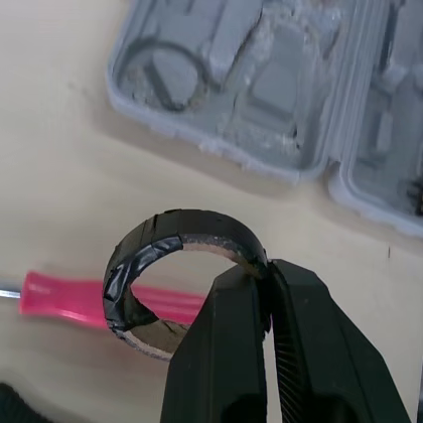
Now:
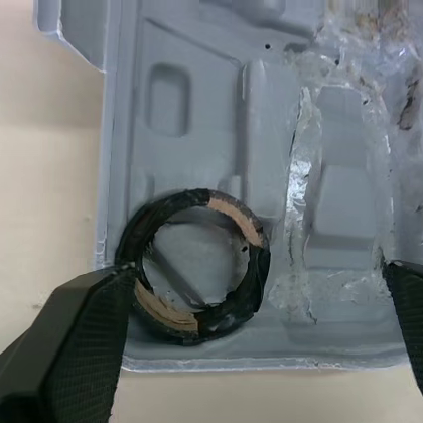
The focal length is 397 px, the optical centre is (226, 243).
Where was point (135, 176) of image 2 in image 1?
[150, 22]
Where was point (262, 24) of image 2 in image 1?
out of view
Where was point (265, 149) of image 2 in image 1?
[232, 39]
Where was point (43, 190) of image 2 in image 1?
[93, 22]
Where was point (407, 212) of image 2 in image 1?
[317, 106]
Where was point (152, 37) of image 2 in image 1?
out of view
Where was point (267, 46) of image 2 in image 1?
out of view
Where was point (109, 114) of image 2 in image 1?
out of view
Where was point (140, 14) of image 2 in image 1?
out of view
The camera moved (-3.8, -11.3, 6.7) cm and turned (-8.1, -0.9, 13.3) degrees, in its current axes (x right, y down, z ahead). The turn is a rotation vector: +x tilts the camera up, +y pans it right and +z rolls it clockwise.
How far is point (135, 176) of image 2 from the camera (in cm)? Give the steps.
Same point in image 1: (150, 22)
Lens distortion: small
Corrected for the turn = (150, 22) rotated by (8.1, 0.9, -13.3) degrees = (90, -31)
Parallax in y = -31 - 176 = -207 px
Pixels from centre = -31 - 243 = -274 px
Depth = (focal length * move down - pixels from centre * move ahead) / parallax = (397 * (-11.3) - (-274) * 6.7) / (-207) = (-4486.1 - (-1835.8)) / (-207) = -2650.3 / (-207) = 12.8 cm
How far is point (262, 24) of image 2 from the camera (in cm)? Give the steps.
Same point in image 1: out of view, so can't triangulate
Depth: about 14.5 cm
